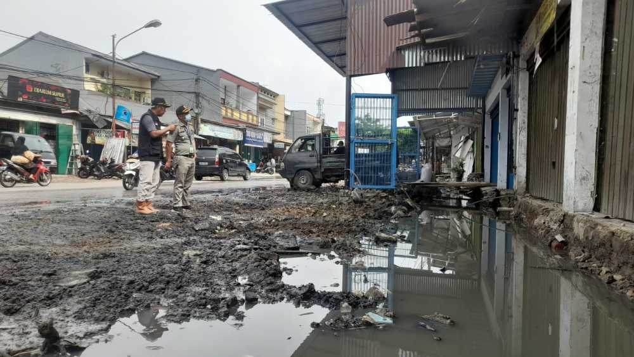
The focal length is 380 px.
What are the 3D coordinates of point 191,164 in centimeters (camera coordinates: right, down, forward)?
(-204, -23, 617)

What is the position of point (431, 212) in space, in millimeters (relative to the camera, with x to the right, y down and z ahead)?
(2268, 666, 7523)

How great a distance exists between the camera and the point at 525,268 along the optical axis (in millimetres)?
3270

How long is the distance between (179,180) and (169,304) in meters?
4.05

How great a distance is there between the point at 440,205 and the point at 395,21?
431 centimetres

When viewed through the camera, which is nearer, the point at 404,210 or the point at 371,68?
the point at 404,210

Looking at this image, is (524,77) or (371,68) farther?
(371,68)

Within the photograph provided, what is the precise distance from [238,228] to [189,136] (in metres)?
2.37

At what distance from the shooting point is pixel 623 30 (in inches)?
126

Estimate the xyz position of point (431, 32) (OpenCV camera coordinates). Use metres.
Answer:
(1.98, -2.53, 6.57)

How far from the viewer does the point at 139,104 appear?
23734mm

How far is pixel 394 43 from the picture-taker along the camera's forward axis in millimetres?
9688

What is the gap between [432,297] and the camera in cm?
251

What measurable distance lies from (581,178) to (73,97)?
22051 mm

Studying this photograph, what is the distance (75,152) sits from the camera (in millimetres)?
18969

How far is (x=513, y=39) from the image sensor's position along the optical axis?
6.81m

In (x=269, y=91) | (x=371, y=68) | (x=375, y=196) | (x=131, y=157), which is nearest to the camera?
(x=375, y=196)

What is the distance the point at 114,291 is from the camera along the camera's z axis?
2.31 metres

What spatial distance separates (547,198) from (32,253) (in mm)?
5898

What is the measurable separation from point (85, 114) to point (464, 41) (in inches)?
759

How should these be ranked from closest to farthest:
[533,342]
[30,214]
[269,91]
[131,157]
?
[533,342], [30,214], [131,157], [269,91]

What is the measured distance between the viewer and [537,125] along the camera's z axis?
19.4 feet

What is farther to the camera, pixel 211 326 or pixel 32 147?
pixel 32 147
